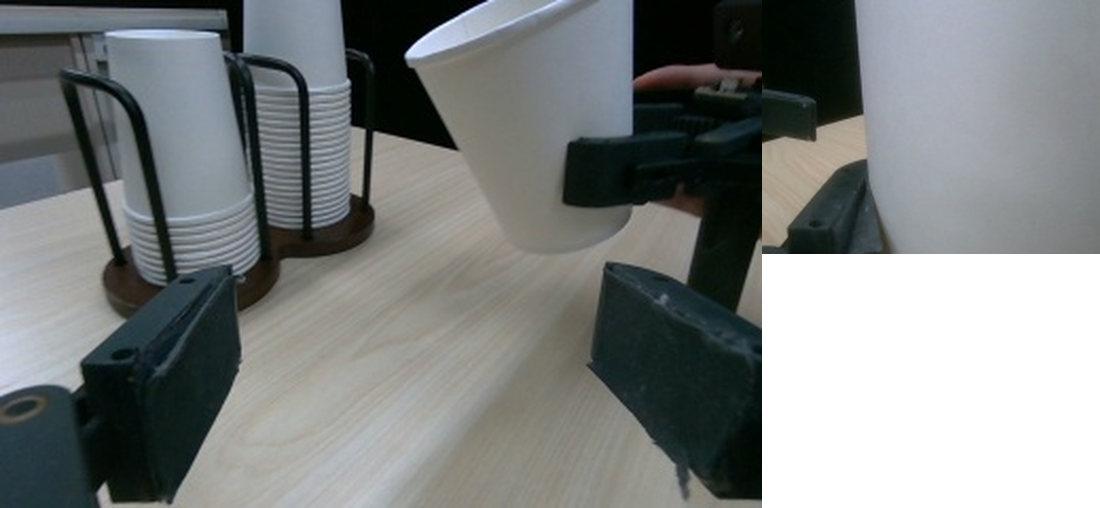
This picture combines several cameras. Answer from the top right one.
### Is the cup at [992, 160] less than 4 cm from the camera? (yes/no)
No

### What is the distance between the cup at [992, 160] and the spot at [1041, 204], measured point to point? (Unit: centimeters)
1.2 cm

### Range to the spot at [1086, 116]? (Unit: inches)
2.6 in

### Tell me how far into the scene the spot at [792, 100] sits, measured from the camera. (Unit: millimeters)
207 mm

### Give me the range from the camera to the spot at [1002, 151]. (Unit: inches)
2.4 in

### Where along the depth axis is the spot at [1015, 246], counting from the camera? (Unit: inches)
2.6 in

